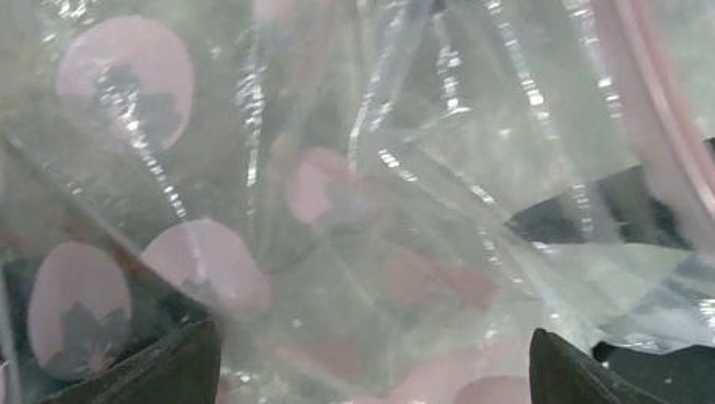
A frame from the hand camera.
Input: How much distance lies between point [531, 202] and point [697, 364], point to point?
A: 2 in
B: 15 in
C: 8 in
D: 4 in
Output: C
Input: Where along the depth axis is point [158, 379], counting from the camera?
A: 2 in
B: 21 in
C: 10 in
D: 4 in
Output: D
Input: depth of point [697, 364]
A: 12 in
B: 7 in
C: 18 in
Output: A
